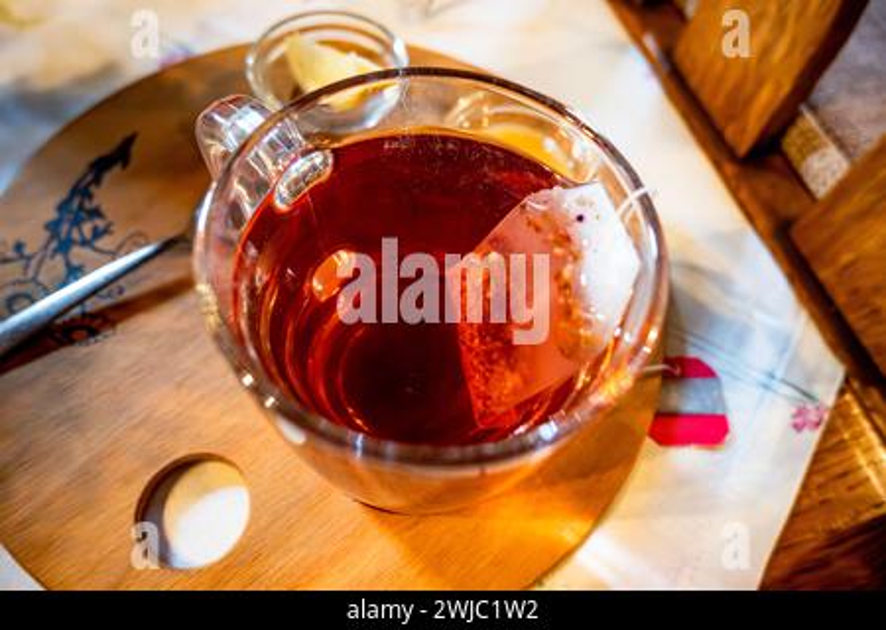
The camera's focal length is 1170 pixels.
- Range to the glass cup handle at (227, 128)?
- 230mm.
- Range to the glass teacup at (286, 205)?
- 240mm.
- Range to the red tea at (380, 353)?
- 248mm.
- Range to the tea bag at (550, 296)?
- 231mm.
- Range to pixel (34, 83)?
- 308mm.
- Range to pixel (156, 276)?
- 269mm.
